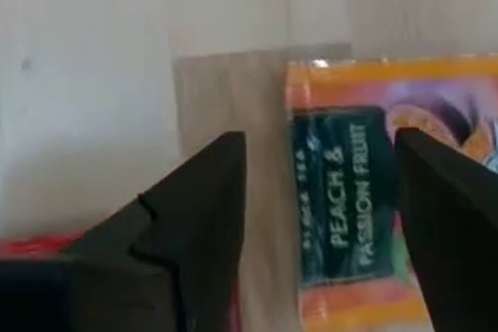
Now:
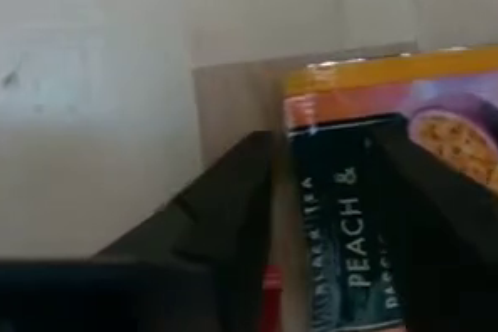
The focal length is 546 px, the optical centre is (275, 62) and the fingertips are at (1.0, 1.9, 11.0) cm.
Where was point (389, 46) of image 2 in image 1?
[330, 45]
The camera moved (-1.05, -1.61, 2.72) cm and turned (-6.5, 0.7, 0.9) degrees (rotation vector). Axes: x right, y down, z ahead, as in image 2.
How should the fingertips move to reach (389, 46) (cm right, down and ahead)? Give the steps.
In image 1: (330, 45)
Lens distortion: small
With the camera's turn undone = (330, 45) rotated by (6.5, -0.7, -0.9) degrees = (323, -18)
Shift in x = 323 − 389 = -66 px
Pixels from centre = 323 − 275 = 48 px
Depth = (focal length × move right − pixels from centre × move ahead) / shift = (546 × (-1.05) − 48 × 2.72) / (-66) = (-573.3 − 130.56) / (-66) = -703.86 / (-66) = 10.7 cm
Right of the camera = (x − centre x) × depth / focal length = (389 − 275) × 10.7 / 546 = 2.2 cm
Down from the camera = (y − centre y) × depth / focal length = (46 − 62) × 10.7 / 546 = -0.3 cm
From the fingertips = (right, down, depth) − fingertips = (2.2, -0.3, 10.7) − (1.0, 1.9, 11.0) = (1.2, -2.2, -0.3) cm
Between the fingers? no
